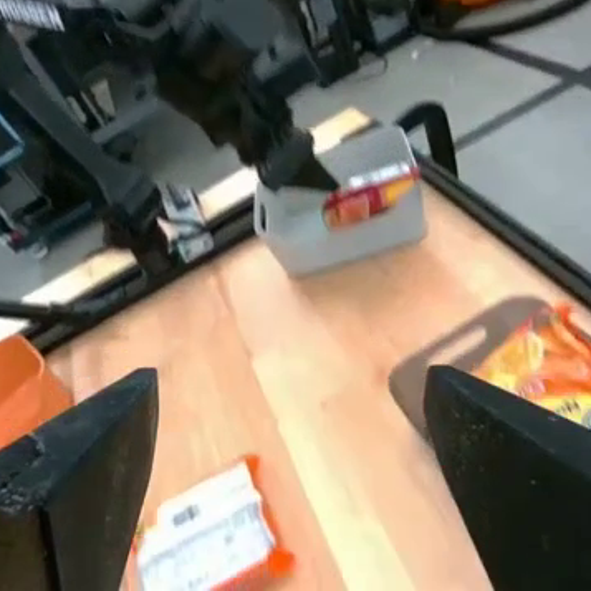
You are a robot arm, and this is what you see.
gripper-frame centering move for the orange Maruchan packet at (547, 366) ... right by 8.4 inches; down by 4.9 inches
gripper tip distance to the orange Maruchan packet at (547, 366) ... 13.7 inches
